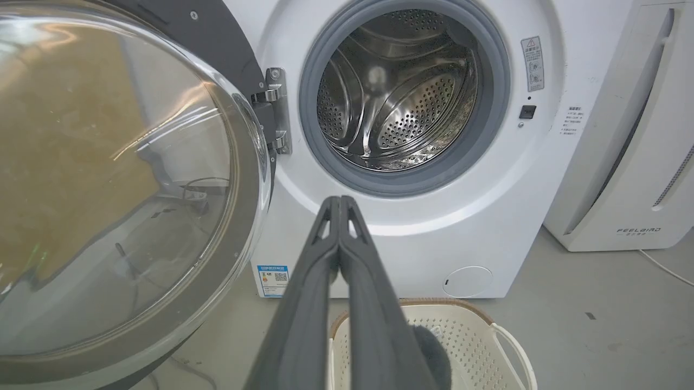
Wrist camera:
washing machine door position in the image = column 217, row 43
